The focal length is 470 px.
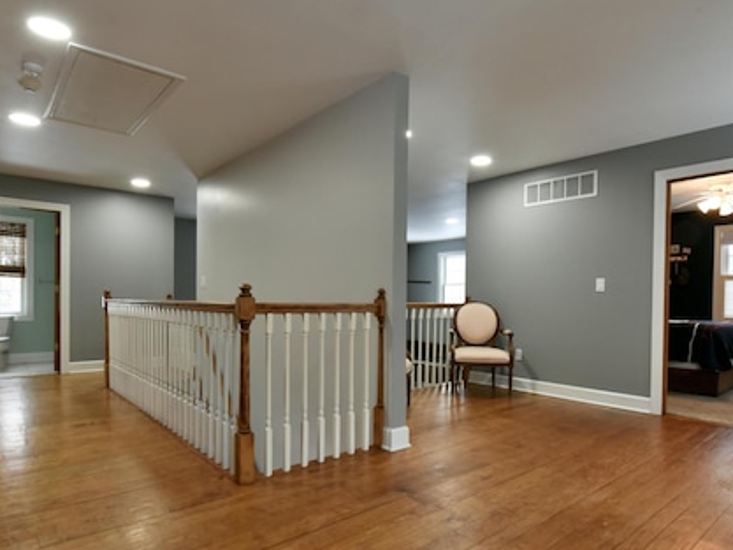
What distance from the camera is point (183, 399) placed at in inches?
123

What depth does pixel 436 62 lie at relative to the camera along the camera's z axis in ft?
9.03

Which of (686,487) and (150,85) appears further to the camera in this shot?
(150,85)

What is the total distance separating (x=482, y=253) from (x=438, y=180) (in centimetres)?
99

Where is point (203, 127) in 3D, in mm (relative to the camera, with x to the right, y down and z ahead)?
(-1291, -1171, 4001)

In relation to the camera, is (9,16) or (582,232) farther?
(582,232)

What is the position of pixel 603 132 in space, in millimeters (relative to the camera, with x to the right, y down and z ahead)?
(1917, -1134, 3695)

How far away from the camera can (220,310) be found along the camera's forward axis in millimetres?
2685

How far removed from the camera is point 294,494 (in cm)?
217

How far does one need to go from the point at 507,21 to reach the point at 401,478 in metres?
2.33

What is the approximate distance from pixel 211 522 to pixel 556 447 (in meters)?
2.03

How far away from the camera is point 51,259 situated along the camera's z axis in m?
7.39

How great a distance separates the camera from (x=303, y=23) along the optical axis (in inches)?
97.5

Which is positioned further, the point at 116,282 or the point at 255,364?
the point at 116,282

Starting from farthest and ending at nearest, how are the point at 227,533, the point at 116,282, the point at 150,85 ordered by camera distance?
the point at 116,282 → the point at 150,85 → the point at 227,533

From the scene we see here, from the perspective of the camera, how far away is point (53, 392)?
4721 millimetres

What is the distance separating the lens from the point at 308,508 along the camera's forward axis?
2012 mm

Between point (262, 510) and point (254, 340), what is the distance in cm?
194

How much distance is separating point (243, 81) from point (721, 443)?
12.8ft

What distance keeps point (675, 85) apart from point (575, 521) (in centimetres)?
265

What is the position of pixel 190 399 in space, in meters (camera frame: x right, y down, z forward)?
(-1.10, 0.80, 3.03)

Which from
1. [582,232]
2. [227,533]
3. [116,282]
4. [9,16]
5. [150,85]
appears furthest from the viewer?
[116,282]

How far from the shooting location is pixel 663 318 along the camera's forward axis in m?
3.63
